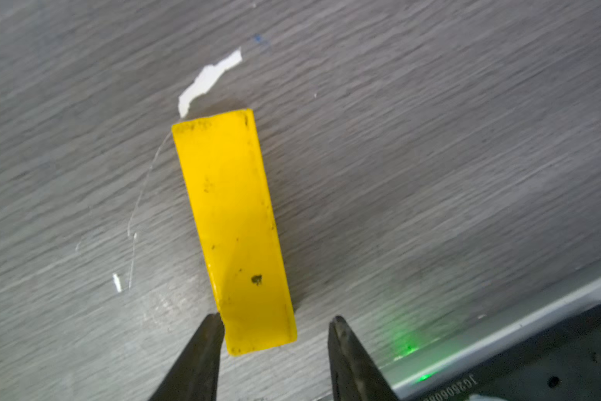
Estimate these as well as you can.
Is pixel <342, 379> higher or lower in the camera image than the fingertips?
Lower
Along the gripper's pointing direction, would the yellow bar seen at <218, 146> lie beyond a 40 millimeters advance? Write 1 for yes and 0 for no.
0
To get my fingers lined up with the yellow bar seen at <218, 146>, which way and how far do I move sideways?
Left 25 millimeters
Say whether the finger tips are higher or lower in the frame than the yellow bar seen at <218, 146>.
Lower
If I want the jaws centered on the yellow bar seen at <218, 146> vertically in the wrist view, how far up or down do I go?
Up 57 millimeters
